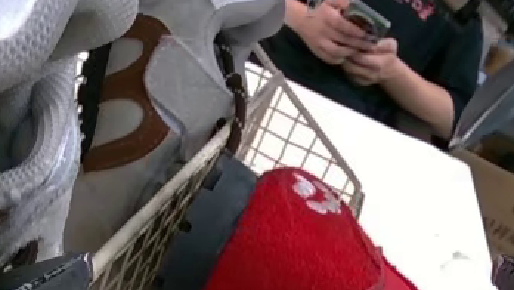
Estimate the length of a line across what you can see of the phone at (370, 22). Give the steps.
Actual size: about 7.4 cm
Edge pixels: (349, 4), (384, 34)
Apparent size = sqrt((384 - 349)^2 + (34 - 4)^2) = 46 px
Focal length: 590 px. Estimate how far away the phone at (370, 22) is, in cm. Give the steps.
Depth = focal length * actual size / apparent size = 590 * 7.4 / 46 = 94.9 cm
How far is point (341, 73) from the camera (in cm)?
106.1
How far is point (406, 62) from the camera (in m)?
1.142
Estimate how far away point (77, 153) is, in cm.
12.4
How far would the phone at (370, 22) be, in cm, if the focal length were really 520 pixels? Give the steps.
Depth = focal length * actual size / apparent size = 520 * 7.4 / 46 = 83.7 cm
